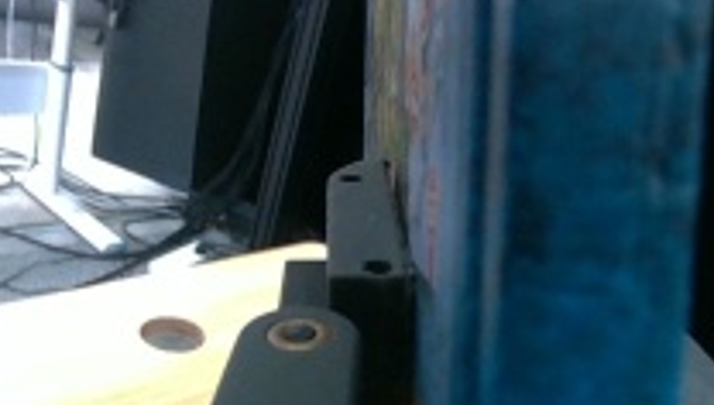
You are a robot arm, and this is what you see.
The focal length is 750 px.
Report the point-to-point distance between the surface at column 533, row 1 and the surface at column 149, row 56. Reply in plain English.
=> The distance of the surface at column 533, row 1 from the surface at column 149, row 56 is about 2.09 m.
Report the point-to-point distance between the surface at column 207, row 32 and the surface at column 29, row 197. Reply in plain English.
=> The distance of the surface at column 207, row 32 from the surface at column 29, row 197 is about 0.75 m.
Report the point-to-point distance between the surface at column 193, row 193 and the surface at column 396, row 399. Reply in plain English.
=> The distance of the surface at column 193, row 193 from the surface at column 396, row 399 is about 2.04 m.
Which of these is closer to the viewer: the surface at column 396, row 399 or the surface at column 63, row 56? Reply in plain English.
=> Of the surface at column 396, row 399 and the surface at column 63, row 56, the shallower in depth is the surface at column 396, row 399.
